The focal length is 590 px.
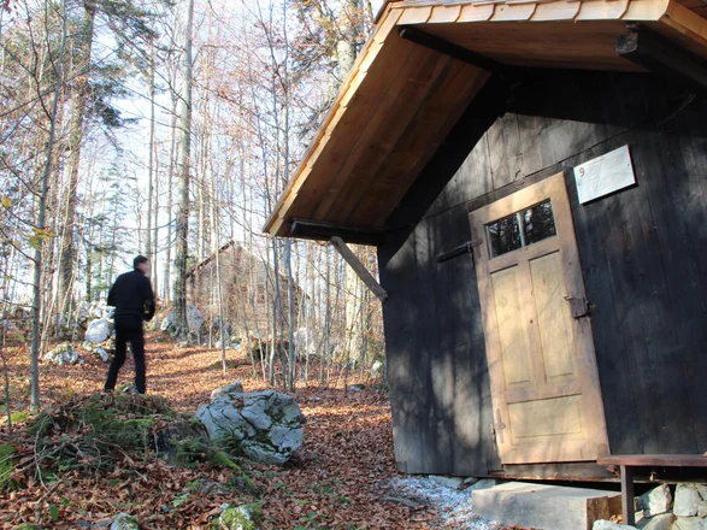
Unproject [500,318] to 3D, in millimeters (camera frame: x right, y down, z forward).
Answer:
(1412, 515, 5627)

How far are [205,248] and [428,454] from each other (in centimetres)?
2011

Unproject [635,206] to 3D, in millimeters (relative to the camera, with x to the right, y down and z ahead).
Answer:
(2221, -461, 4616)

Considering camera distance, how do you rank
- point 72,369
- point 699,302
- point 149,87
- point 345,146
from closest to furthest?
point 699,302 → point 345,146 → point 72,369 → point 149,87

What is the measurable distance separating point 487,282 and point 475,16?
98.6 inches

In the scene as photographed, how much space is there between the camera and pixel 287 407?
691 centimetres

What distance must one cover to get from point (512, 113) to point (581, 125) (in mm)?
826

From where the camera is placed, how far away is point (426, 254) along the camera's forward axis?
6587mm

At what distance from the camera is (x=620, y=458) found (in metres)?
4.22

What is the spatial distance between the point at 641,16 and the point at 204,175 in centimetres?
1430

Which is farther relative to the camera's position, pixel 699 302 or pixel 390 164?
pixel 390 164

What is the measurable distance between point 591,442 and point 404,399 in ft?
8.01

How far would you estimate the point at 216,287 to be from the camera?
65.7ft

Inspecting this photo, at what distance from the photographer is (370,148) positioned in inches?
249

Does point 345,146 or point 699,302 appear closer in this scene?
point 699,302

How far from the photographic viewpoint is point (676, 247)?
429 cm

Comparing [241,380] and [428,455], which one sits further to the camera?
[241,380]

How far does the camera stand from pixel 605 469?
467 cm

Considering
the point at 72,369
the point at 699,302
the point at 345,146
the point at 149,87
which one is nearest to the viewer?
the point at 699,302

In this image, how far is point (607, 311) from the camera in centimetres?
476

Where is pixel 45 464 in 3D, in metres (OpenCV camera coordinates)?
(-2.31, 1.49, 4.38)

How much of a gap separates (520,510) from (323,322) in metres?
10.2

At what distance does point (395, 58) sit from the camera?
17.9 ft
